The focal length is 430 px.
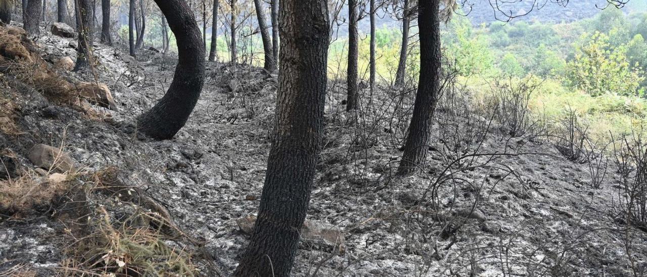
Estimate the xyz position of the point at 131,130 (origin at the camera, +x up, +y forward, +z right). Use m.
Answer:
(0.09, 4.99, -2.21)

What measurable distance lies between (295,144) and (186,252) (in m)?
1.00

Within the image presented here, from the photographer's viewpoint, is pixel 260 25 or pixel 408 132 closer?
pixel 408 132

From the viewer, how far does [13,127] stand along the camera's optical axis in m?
3.48

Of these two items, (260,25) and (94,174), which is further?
(260,25)

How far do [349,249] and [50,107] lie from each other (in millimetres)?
3180

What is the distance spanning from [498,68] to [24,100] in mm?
58627

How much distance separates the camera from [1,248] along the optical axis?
238cm

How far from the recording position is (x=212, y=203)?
4230 millimetres

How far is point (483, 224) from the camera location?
373cm

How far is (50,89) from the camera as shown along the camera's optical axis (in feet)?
15.0

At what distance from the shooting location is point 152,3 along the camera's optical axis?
2314 centimetres

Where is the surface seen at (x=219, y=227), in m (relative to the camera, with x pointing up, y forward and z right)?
(-0.77, 3.74, -0.90)

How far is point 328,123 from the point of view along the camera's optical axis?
20.4 ft

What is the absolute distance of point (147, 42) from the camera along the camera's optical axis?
25766 millimetres

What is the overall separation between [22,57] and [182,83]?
73.0 inches

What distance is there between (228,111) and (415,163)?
3.89 m

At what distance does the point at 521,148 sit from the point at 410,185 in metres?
2.56

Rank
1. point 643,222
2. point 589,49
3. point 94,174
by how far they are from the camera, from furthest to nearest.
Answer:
point 589,49 > point 643,222 > point 94,174

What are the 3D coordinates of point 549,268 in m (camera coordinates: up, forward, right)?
(-0.89, 2.95, 1.54)

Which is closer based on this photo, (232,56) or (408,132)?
(408,132)

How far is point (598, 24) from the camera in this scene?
66375 mm

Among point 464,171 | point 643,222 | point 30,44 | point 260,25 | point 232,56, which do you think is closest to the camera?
point 643,222
